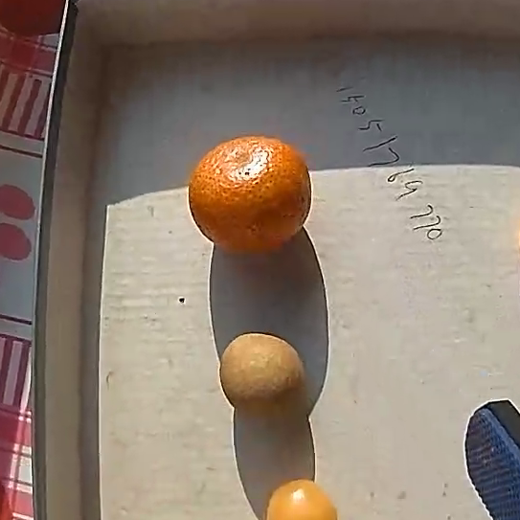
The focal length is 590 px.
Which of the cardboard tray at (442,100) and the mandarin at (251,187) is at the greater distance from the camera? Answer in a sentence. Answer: The cardboard tray is more distant.
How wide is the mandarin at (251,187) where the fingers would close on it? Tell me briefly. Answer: Best guess: 3.6 cm.
